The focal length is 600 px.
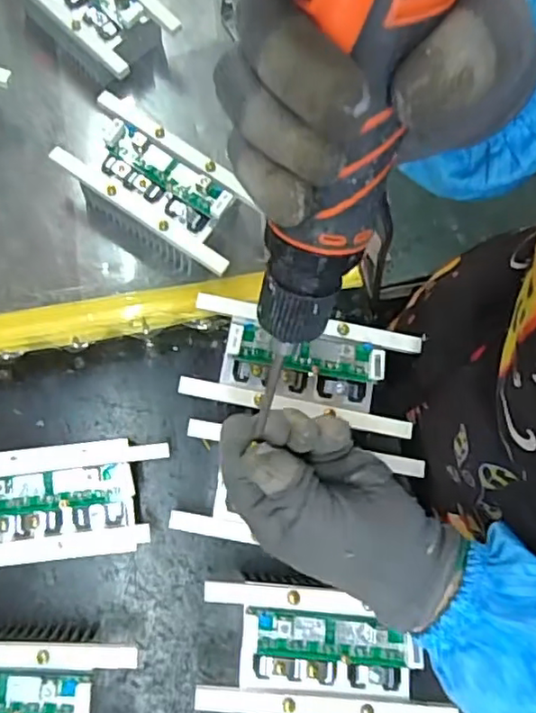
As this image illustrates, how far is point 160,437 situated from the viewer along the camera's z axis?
0.51 meters

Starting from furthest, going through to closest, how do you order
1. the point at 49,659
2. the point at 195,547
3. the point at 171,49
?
the point at 171,49 → the point at 195,547 → the point at 49,659

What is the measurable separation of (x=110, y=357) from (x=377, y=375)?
0.731ft

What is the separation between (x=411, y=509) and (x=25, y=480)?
0.27 meters

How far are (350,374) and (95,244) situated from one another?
256 mm

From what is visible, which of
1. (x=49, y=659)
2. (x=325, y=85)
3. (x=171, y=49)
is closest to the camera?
(x=325, y=85)

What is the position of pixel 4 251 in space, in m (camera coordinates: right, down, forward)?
(-0.240, -0.096, 0.515)

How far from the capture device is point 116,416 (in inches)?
19.87

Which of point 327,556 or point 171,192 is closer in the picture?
point 327,556

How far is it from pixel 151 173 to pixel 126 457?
0.784ft

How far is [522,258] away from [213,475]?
0.29 meters

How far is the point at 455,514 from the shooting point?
0.46m

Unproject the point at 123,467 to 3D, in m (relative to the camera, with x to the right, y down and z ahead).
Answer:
(-0.109, 0.082, 0.446)

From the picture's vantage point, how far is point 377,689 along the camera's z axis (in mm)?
457

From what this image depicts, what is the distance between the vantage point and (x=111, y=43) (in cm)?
52.6

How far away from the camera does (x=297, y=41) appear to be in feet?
0.54

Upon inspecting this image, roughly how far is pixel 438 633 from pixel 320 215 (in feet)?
0.79

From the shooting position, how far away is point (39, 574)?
47.5 centimetres

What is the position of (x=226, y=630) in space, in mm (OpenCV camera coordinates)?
(-36, 215, 493)

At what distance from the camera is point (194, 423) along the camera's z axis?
46.2 cm

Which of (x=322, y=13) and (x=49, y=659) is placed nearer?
(x=322, y=13)

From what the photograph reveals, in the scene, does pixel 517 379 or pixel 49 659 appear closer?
pixel 517 379

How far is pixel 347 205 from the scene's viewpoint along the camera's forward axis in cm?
20.7
